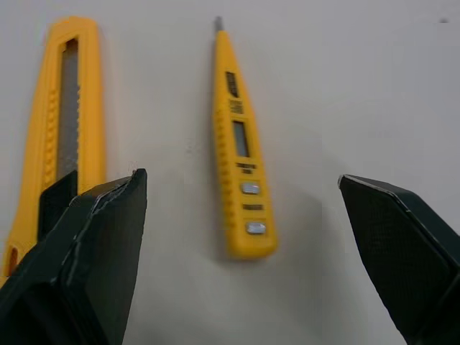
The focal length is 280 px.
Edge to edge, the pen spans 0.7 in.
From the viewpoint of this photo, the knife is 5.0 in away.
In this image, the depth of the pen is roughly 4.4 in.
